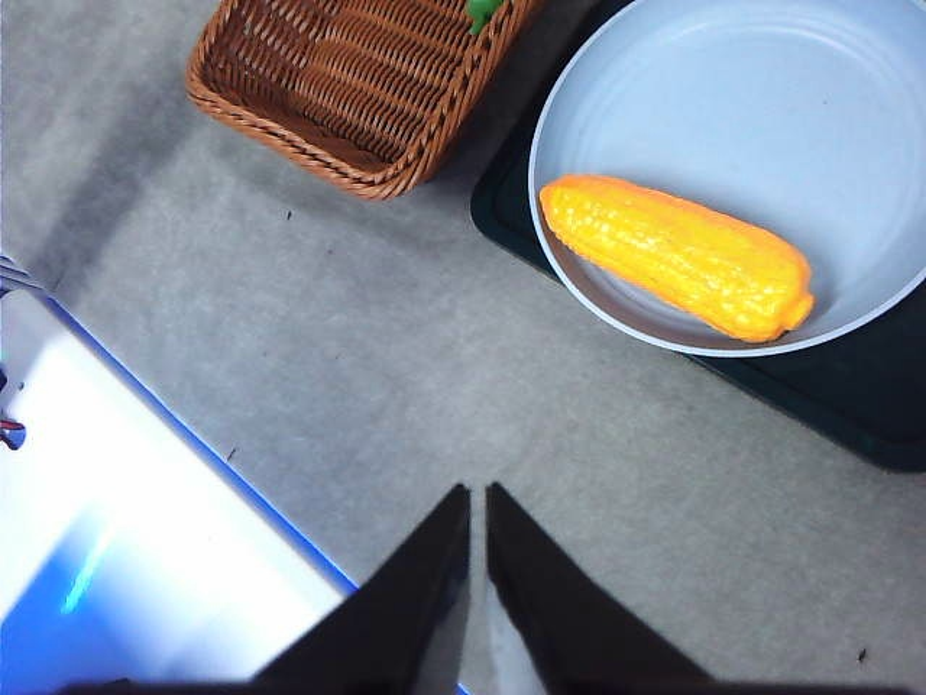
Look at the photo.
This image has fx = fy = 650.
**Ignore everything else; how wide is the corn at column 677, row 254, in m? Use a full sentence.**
The width of the corn at column 677, row 254 is 0.045 m.

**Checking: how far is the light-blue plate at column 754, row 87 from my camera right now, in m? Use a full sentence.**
The estimated depth of the light-blue plate at column 754, row 87 from the camera is 0.335 m.

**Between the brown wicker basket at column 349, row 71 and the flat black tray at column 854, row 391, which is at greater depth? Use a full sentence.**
Of the brown wicker basket at column 349, row 71 and the flat black tray at column 854, row 391, the more remote from the camera is the brown wicker basket.

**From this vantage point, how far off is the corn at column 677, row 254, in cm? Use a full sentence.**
Along the camera's viewing axis, the corn at column 677, row 254 is 29.2 cm out.

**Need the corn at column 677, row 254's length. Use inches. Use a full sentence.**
The length of the corn at column 677, row 254 is about 5.3 in.

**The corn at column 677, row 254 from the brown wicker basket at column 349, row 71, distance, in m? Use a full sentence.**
The brown wicker basket at column 349, row 71 lies at a distance from the corn at column 677, row 254 of about 0.260 m.

